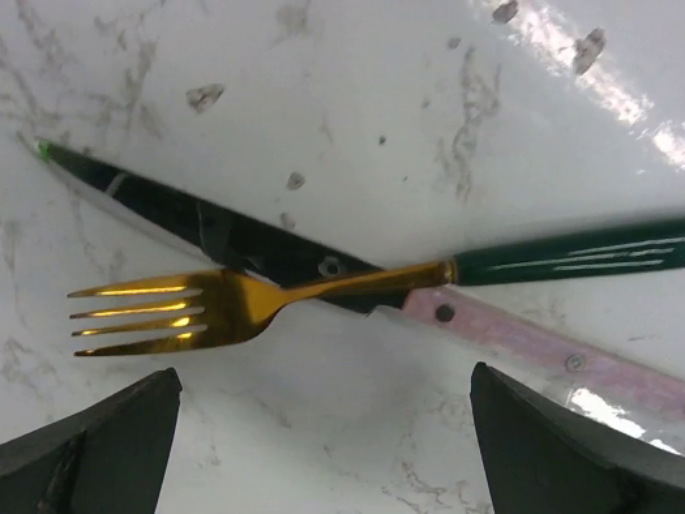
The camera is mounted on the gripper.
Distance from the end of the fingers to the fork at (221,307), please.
0.040 m
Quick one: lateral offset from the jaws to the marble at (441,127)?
Right: 0.033 m
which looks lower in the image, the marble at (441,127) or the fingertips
The fingertips
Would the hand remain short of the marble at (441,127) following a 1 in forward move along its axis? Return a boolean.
True
